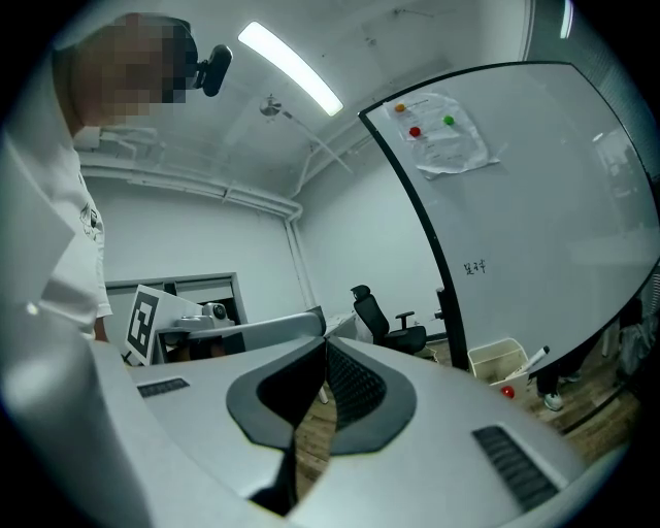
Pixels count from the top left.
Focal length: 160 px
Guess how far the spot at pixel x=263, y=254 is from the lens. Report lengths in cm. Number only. 235.9
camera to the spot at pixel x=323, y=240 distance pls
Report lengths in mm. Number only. 2787
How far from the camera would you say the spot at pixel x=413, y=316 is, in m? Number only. 2.002
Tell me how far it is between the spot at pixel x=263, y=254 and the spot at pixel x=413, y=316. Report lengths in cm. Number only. 243.5
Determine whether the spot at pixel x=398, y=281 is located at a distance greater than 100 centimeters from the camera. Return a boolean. true
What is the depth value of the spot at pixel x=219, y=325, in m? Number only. 0.143
